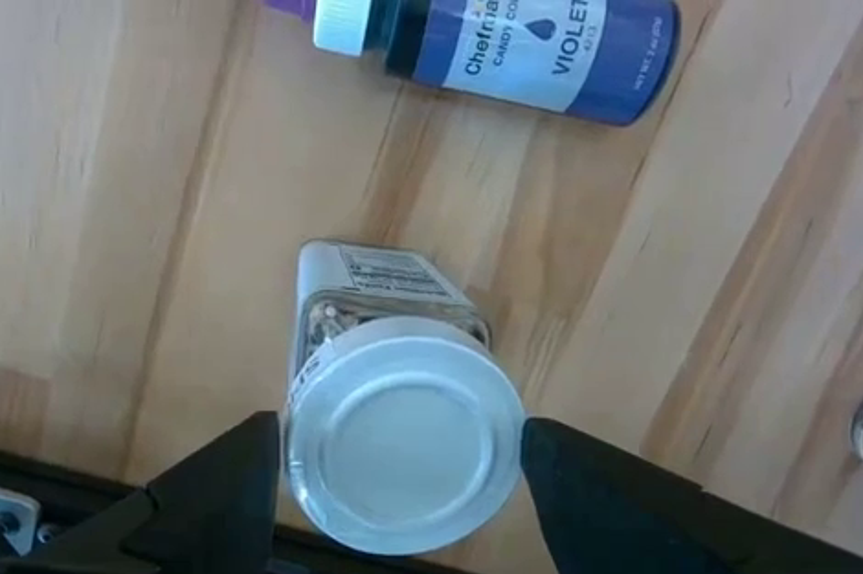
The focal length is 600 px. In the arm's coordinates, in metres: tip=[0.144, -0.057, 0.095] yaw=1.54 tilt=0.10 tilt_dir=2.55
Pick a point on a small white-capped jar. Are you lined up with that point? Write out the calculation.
Small white-capped jar: pixel (392, 413)
Going straight down, the gripper lands at: (405, 439)
Gap right in the picture ≈ -0.003 m
Gap up in the picture ≈ 0.008 m
Picture right, in the arm's axes = (cos(yaw), sin(yaw)) = (cos(1.54), sin(1.54)) = (0.031, 1.000)
Picture up, in the arm's axes = (-sin(yaw), cos(yaw)) = (-1.000, 0.031)
Move = gap right * picture right + gap up * picture up = -0.003 * (0.031, 1.000) + 0.008 * (-1.000, 0.031) = (-0.008, -0.003) m
Goal = tip + move = (0.144, -0.057) + (-0.008, -0.003) = (0.136, -0.060) m
Length of the move = sqrt((-0.008)^2 + (-0.003)^2) = 0.009 m
Lined up (within 0.02 m)? 0.009 < 0.02, so yes
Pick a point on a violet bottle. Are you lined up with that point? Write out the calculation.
Violet bottle: pixel (520, 39)
Going straight down, the gripper lands at: (405, 439)
Gap right in the picture ≈ 0.033 m
Gap up in the picture ≈ 0.078 m
Picture right, in the arm's axes = (cos(yaw), sin(yaw)) = (cos(1.54), sin(1.54)) = (0.031, 1.000)
Picture up, in the arm's axes = (-sin(yaw), cos(yaw)) = (-1.000, 0.031)
Move = gap right * picture right + gap up * picture up = 0.033 * (0.031, 1.000) + 0.078 * (-1.000, 0.031) = (-0.077, 0.035) m
Goal = tip + move = (0.144, -0.057) + (-0.077, 0.035) = (0.067, -0.022) m
Length of the move = sqrt((-0.077)^2 + 0.035^2) = 0.085 m
Lined up (within 0.02 m)? 0.085 >= 0.02, so no
